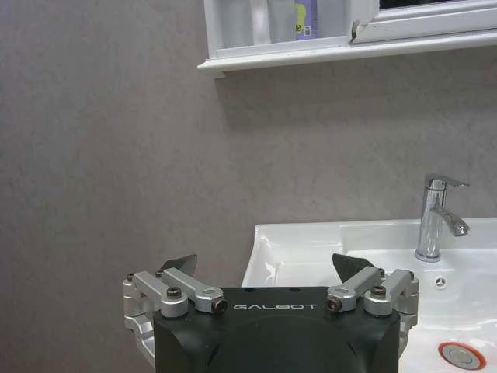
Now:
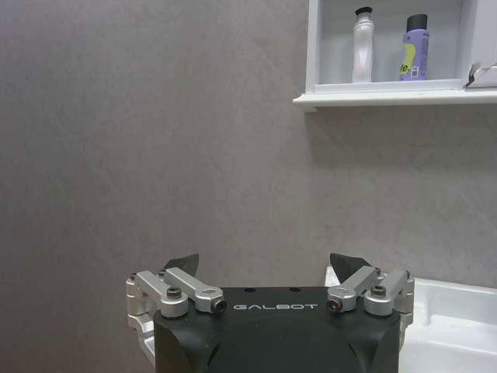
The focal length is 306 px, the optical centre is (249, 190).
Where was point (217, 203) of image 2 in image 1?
[140, 181]
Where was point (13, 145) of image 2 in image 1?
out of view
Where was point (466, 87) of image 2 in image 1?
[351, 43]
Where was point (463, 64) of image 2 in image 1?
[348, 22]
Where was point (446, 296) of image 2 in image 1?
[357, 233]
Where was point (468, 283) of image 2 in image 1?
[374, 219]
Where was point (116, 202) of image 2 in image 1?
[29, 195]
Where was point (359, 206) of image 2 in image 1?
[276, 164]
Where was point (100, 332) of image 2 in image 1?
[37, 334]
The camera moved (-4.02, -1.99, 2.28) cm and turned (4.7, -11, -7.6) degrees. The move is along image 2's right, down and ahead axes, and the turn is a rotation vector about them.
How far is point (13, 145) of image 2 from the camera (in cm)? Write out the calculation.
Same point in image 1: out of view, so can't triangulate
Depth by eye ≈ 106.3 cm
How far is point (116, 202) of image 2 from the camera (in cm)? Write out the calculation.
Same point in image 1: (29, 195)
Lens distortion: small
Without the rotation = (29, 195) rotated by (-4.7, 11, 7.6) degrees = (107, 196)
Shift in x = 107 - 116 = -9 px, too small to triangulate
Depth by eye ≈ 94.0 cm
